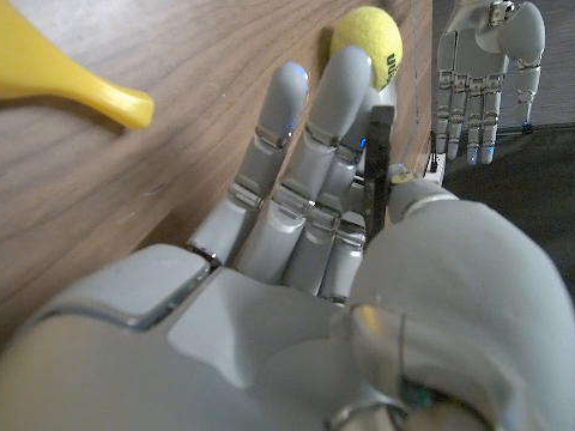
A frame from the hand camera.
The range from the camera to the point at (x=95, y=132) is 0.115 m.
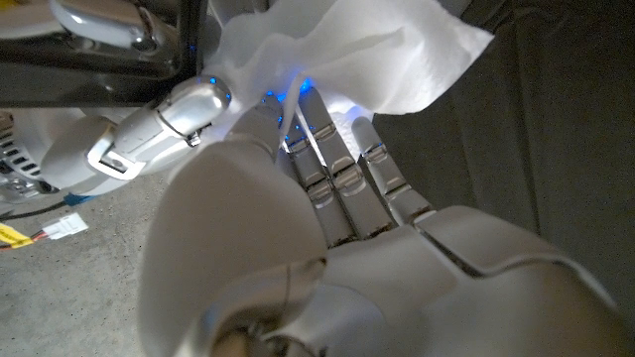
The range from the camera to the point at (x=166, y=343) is 0.041 m.
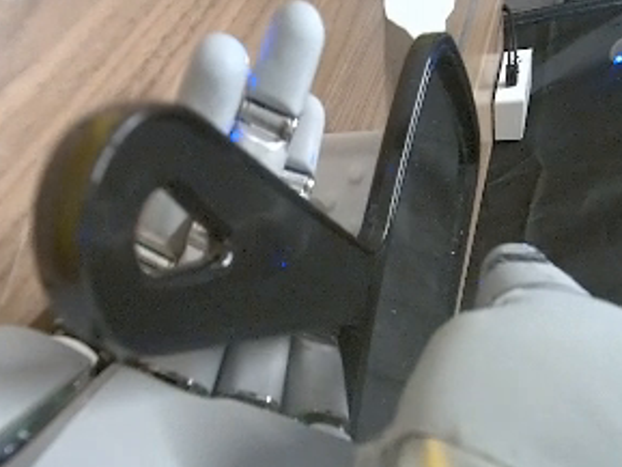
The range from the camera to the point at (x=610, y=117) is 0.769 m.
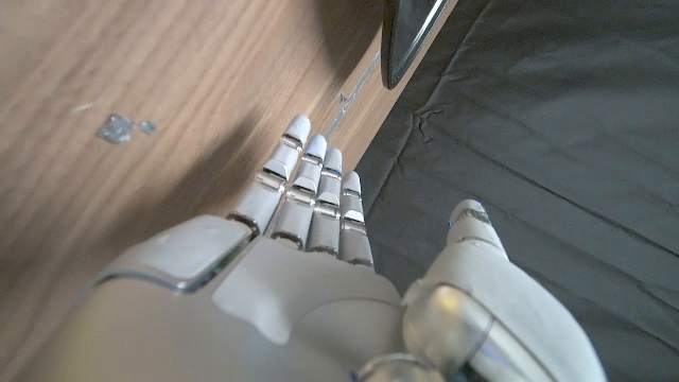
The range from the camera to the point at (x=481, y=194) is 0.547 m.
